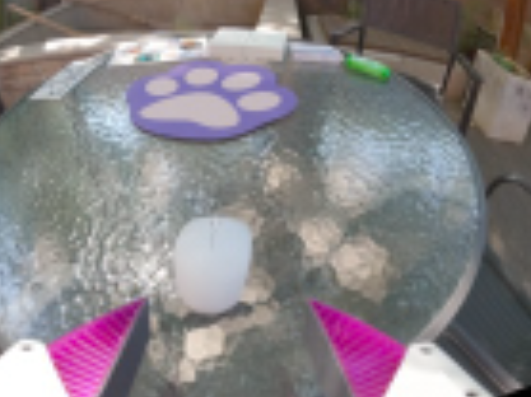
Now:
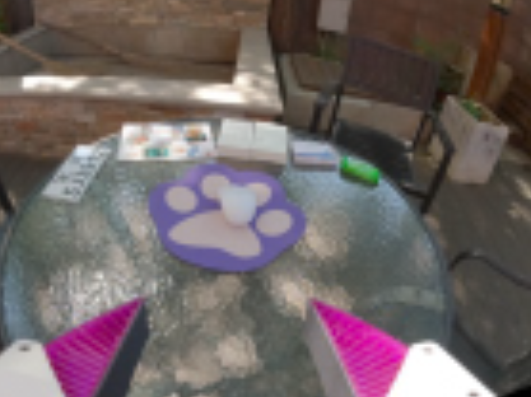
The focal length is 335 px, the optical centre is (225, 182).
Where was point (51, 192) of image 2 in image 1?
[38, 96]
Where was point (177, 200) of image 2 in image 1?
[157, 87]
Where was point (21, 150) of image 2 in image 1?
hidden
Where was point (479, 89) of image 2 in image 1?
[509, 46]
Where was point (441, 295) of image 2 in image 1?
[468, 185]
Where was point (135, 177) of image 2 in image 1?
[121, 76]
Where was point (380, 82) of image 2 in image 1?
[402, 21]
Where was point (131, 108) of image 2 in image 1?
hidden
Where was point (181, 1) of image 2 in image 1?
out of view
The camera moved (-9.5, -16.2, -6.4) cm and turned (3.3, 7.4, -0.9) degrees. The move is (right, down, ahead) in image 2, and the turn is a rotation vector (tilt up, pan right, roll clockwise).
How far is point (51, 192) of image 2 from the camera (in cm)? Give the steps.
In image 1: (38, 96)
Lens distortion: too large to triangulate
Depth ≈ 57.7 cm
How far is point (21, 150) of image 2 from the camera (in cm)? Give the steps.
In image 1: hidden, so can't triangulate
Depth ≈ 184.4 cm
